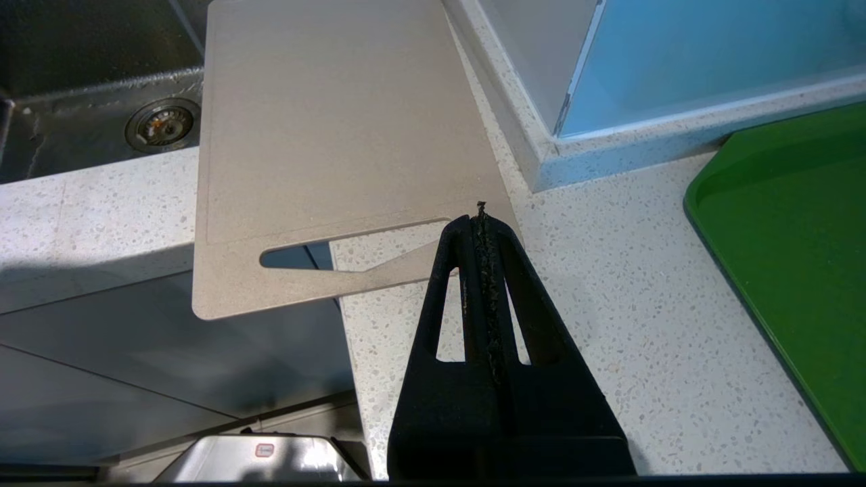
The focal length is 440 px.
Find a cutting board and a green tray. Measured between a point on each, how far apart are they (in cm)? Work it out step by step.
Cutting board: pixel (347, 153), depth ~ 36.8 cm
Green tray: pixel (777, 191), depth ~ 35.7 cm
Gap across the image ~ 35.8 cm
Depth gap = 36.8 - 35.7 = 1.1 cm
Distance = sqrt(gap across the image**2 + depth gap**2) = sqrt(35.8**2 + 1.1**2) = 35.8 cm
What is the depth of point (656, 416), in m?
0.272
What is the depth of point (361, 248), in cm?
33.4
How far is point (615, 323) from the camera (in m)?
0.302
